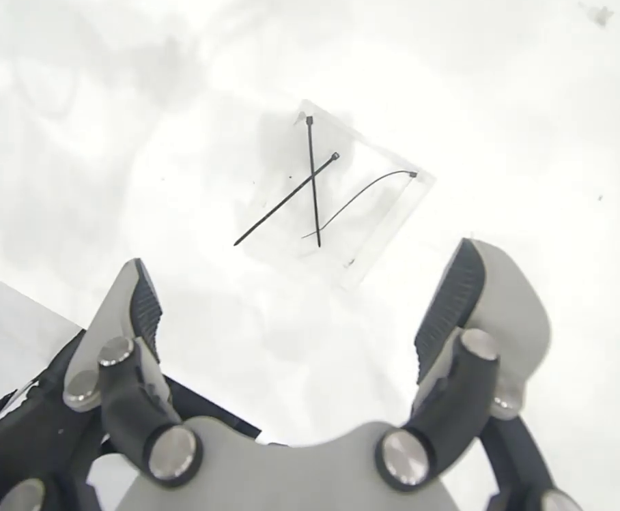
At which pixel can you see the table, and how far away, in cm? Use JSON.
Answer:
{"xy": [35, 72], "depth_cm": 21.8}

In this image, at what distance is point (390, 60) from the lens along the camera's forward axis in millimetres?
195

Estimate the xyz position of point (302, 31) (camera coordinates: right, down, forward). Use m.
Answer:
(-0.005, -0.149, 0.193)

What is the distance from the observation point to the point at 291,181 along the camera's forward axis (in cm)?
22.7

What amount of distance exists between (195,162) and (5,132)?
0.17 m

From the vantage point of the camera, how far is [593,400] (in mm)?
264

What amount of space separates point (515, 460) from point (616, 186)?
8.75 inches

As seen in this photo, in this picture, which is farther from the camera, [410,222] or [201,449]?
[410,222]

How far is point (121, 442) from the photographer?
0.06 meters

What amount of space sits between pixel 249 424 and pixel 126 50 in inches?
13.76

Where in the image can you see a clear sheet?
[392, 203]

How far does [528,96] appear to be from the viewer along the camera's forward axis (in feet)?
0.64

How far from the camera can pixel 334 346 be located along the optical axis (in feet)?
0.90

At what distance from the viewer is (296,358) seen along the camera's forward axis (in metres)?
0.28

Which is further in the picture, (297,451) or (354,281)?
(354,281)

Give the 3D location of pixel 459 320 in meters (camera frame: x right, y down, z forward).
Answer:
(0.039, 0.017, 0.083)

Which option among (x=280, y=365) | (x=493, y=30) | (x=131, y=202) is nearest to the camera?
(x=493, y=30)

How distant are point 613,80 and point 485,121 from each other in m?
0.07

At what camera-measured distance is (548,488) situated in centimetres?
7.0
